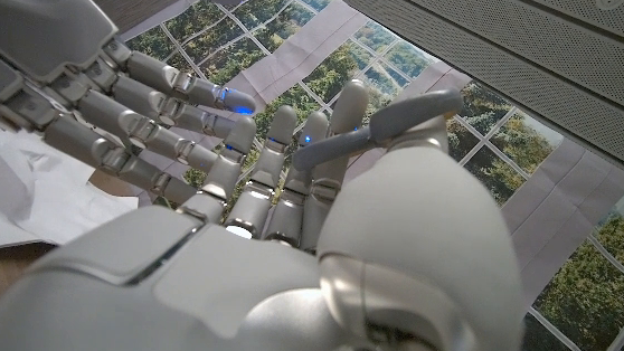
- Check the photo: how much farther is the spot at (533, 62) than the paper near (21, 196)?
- 858 mm
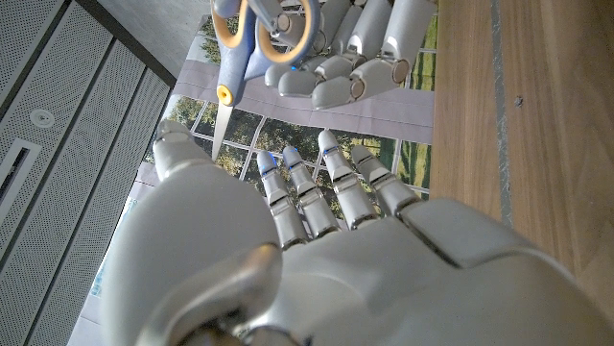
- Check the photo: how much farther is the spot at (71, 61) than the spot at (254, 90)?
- 301 mm
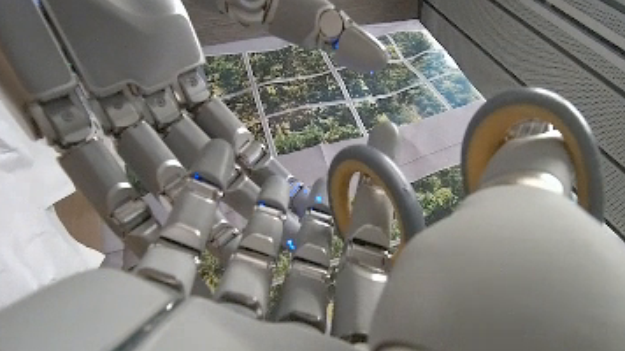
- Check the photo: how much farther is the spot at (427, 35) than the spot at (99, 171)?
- 922 mm
